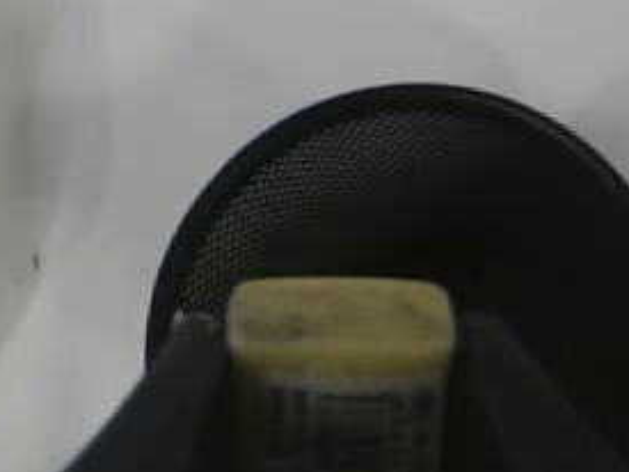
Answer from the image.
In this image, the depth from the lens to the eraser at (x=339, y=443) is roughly 11.1 centimeters.
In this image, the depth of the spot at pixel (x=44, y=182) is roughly 31.0 centimeters.
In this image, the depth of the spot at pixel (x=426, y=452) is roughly 11.1 centimeters.
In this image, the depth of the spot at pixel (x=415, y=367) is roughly 10.8 centimeters.
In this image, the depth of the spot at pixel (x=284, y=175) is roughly 19.8 centimeters.
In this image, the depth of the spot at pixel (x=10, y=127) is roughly 31.7 centimeters.
